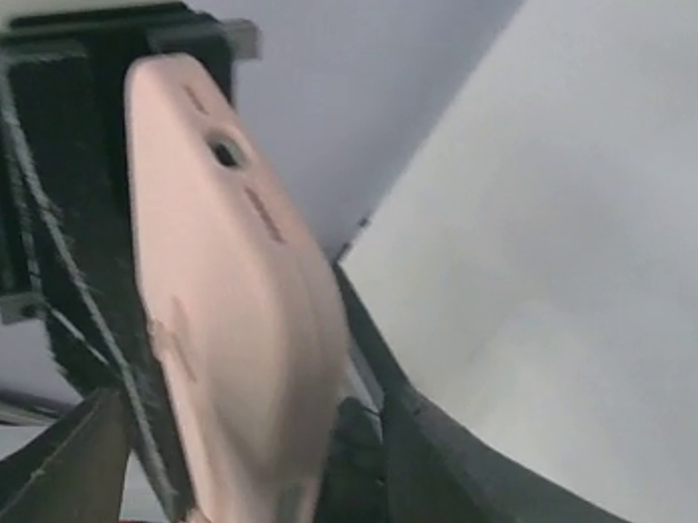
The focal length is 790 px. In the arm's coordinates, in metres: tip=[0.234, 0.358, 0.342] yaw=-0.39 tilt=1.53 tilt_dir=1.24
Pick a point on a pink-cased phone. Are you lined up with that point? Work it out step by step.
Pink-cased phone: at (240, 290)
Spot straight below the gripper: (254, 402)
Gap right in the image ≈ 0.025 m
Gap up in the image ≈ 0.003 m
Image right, in the arm's axes = (cos(yaw), sin(yaw)) = (cos(-0.39), sin(-0.39)) = (0.925, -0.380)
Image up, in the arm's axes = (-sin(yaw), cos(yaw)) = (0.380, 0.925)
Move = gap right × image right + gap up × image up = 0.025 × (0.925, -0.380) + 0.003 × (0.380, 0.925) = (0.024, -0.007) m
New position = tip + move = (0.234, 0.358) + (0.024, -0.007) = (0.258, 0.351) m
Distance to move = √(0.024² + (-0.007)²) = 0.025 m
Lined up (within 0.02 m)? 0.025 ≥ 0.02, so no
